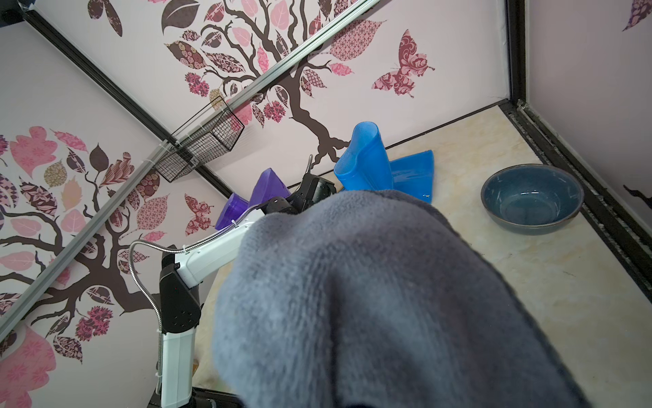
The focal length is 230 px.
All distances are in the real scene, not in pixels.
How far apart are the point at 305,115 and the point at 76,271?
862 mm

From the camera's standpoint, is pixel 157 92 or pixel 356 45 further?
pixel 157 92

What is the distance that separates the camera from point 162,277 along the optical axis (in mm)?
380

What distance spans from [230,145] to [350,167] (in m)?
0.57

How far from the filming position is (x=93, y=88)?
32.59 inches

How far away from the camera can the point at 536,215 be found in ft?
1.50

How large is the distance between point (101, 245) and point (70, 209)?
0.431 feet

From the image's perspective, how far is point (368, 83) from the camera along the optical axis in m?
0.77

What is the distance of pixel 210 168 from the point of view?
1.13 meters

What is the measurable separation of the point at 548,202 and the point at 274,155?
2.910 ft

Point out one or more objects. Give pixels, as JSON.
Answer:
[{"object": "cloth", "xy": [370, 300]}]

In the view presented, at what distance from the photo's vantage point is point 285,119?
90.2 centimetres

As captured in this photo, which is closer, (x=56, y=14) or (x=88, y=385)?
(x=88, y=385)

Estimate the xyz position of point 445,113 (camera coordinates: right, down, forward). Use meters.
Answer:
(0.444, -0.269, 0.797)

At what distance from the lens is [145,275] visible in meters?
0.82

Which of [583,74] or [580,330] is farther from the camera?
[583,74]

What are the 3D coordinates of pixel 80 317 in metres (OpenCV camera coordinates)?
(-0.691, 0.330, 0.664)

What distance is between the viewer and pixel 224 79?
2.702 ft
